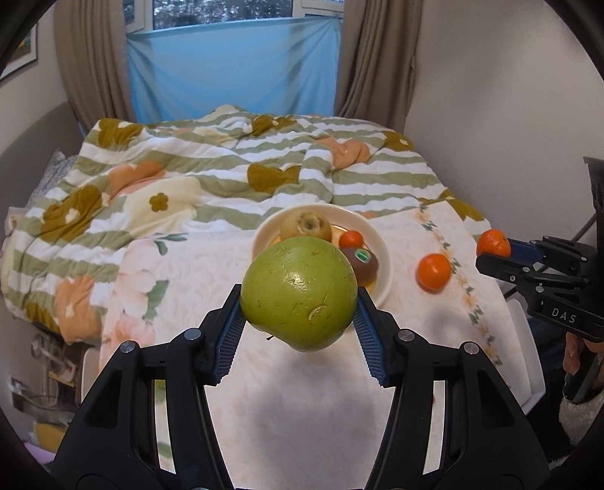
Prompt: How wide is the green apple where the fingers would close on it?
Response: 1.9 in

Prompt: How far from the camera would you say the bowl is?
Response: 14.7 in

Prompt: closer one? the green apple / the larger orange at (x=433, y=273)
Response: The green apple

